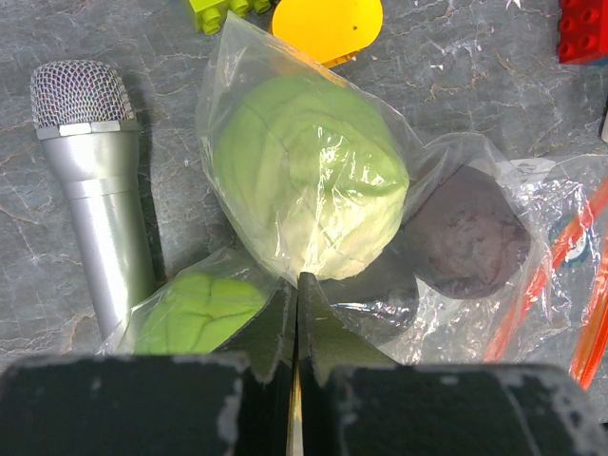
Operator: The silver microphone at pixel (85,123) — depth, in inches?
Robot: I'd estimate 7.2in.
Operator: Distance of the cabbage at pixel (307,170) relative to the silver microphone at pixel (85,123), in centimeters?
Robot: 11.3cm or so.
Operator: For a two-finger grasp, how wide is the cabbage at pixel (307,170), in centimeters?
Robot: I'd put it at 6.8cm.
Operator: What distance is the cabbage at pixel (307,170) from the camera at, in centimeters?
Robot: 13.7cm.
